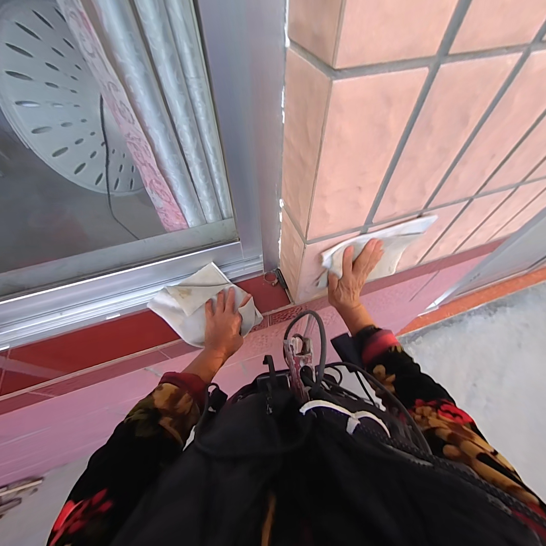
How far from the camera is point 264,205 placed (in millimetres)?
432

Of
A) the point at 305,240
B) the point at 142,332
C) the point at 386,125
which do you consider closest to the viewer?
the point at 386,125

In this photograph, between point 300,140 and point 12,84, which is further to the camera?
point 12,84

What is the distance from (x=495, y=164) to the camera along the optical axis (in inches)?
14.41

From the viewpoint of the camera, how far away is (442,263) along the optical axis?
0.650m

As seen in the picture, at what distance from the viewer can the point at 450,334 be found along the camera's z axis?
1414 millimetres

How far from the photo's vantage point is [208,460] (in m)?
0.224

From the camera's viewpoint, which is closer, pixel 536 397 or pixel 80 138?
pixel 80 138

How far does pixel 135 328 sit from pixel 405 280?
772 mm

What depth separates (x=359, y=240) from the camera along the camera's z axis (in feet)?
1.335

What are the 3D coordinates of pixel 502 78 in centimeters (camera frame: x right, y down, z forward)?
(24.2, -20.5, 25.1)

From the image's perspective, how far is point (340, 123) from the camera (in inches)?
9.03

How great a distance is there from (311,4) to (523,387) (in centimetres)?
184.3

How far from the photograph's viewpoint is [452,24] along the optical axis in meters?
0.196

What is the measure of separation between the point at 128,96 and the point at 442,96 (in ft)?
1.506

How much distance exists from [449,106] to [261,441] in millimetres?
397

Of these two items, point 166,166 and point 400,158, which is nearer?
point 400,158

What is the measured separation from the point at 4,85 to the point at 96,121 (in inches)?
6.25

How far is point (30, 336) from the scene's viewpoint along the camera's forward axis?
19.77 inches

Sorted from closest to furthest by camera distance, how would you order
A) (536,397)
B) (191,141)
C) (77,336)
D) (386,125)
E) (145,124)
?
(386,125) → (145,124) → (191,141) → (77,336) → (536,397)

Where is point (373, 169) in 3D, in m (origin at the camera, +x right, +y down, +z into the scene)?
(0.123, -0.126, 0.290)

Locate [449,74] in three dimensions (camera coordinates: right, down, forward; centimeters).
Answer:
(16.8, -18.9, 22.6)
